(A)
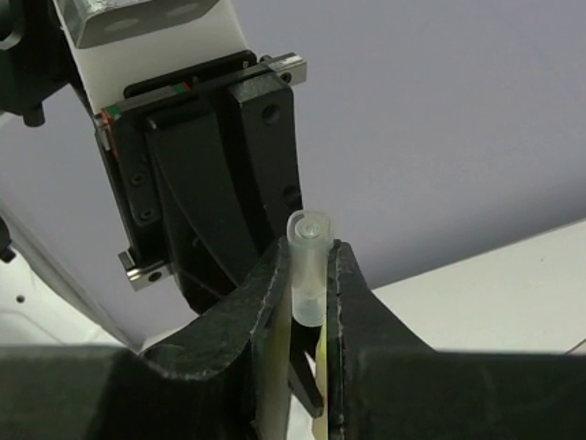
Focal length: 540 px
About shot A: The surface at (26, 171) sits 72.0 cm from the camera.
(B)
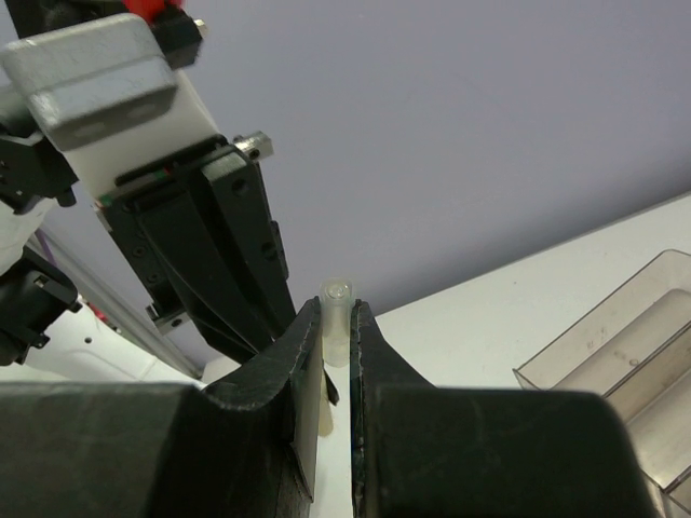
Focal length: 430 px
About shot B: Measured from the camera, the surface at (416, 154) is 61.4 cm away.
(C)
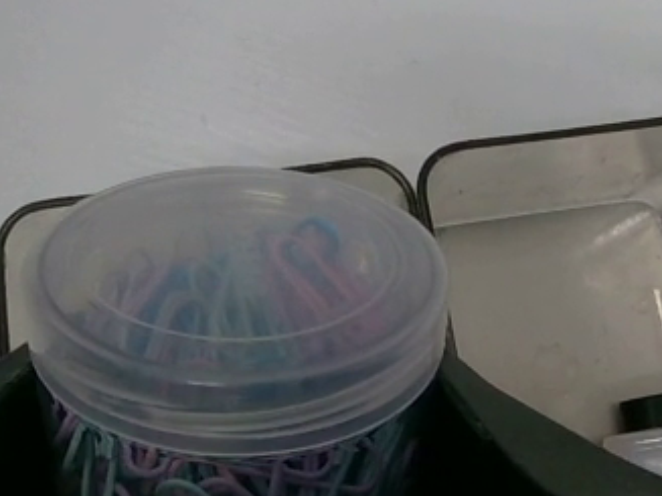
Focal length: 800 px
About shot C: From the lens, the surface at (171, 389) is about 9.6 cm away.
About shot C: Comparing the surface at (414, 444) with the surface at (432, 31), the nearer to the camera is the surface at (414, 444).
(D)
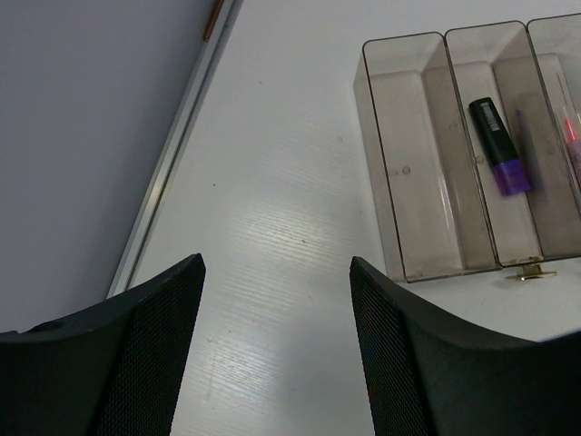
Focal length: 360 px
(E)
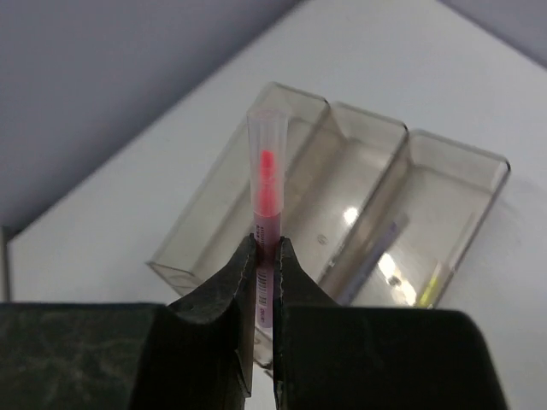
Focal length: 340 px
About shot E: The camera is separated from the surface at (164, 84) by 50.2 cm.
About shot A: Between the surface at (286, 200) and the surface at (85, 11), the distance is 9.2 cm.
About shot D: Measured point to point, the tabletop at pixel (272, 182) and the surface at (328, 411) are 22.9 cm apart.
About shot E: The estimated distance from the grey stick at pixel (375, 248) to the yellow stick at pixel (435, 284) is 6.1 cm.
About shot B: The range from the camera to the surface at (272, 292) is 19.3 cm.
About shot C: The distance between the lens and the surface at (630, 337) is 20.5 cm.
